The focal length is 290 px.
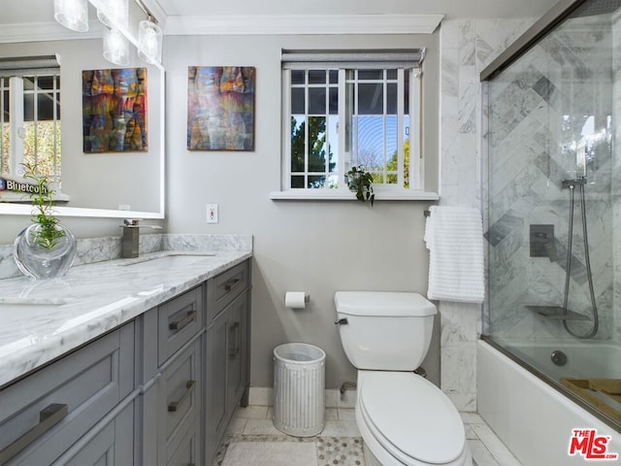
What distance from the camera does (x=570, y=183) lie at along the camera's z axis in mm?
1377

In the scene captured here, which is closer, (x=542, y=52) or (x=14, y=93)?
(x=14, y=93)

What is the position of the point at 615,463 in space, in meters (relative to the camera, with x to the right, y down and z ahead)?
(0.95, 0.72, 0.90)

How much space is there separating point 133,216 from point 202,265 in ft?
2.05

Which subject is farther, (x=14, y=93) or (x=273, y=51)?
(x=273, y=51)

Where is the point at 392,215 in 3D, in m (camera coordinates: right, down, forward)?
(0.48, -0.11, 1.70)

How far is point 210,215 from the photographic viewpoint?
1.72 m

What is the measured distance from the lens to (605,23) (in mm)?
1233

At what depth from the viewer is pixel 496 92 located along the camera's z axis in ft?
5.41

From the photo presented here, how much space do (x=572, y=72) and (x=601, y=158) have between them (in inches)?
17.3

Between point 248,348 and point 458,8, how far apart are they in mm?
2254

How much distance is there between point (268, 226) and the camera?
1.71 m

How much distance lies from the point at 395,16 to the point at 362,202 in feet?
3.52

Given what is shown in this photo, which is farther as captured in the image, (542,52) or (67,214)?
(542,52)

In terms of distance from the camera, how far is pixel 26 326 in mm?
463

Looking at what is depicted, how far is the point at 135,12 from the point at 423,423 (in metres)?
2.29

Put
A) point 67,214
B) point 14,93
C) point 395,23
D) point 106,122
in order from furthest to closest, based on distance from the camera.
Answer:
point 395,23 > point 106,122 > point 67,214 > point 14,93

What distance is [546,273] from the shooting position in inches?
58.9

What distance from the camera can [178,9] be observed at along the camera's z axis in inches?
63.7

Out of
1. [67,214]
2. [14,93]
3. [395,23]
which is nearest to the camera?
[14,93]

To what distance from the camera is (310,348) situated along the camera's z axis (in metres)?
1.64

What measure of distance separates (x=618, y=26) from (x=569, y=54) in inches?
6.8

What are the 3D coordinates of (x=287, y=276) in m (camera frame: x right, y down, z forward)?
(-0.14, 0.26, 1.71)
